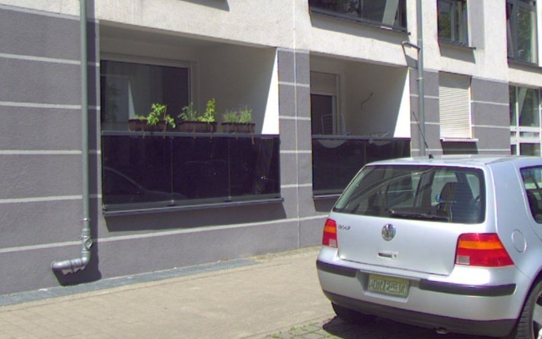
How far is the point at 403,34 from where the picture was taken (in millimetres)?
12173

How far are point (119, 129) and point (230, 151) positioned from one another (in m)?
1.84

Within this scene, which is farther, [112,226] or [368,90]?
[368,90]

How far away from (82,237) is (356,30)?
19.8 feet

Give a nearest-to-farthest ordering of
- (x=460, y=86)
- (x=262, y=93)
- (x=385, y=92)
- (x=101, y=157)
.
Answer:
(x=101, y=157) → (x=262, y=93) → (x=385, y=92) → (x=460, y=86)

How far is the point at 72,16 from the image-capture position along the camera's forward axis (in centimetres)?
723

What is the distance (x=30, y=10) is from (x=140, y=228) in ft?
9.18

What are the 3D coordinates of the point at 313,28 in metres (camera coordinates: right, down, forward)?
(0.66, -2.17, 10.32)

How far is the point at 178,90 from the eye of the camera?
11.6m

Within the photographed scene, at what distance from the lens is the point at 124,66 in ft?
40.2

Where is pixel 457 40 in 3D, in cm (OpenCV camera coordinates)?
(383, -257, 1371)

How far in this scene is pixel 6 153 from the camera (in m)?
6.66

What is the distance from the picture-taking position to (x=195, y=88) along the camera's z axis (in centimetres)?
1108

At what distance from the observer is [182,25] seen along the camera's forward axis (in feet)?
27.6

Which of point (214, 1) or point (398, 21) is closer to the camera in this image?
point (214, 1)

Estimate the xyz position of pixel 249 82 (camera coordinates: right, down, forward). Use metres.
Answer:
(-0.36, -1.33, 10.20)

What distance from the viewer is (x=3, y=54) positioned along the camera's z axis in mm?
6623

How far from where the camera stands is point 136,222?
7.84 metres

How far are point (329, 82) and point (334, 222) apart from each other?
808 cm

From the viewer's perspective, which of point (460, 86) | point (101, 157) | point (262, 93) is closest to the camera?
point (101, 157)

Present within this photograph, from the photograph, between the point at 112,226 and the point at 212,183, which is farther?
the point at 212,183

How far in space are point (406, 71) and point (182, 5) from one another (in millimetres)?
5504

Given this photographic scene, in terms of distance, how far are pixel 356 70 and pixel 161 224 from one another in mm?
6532
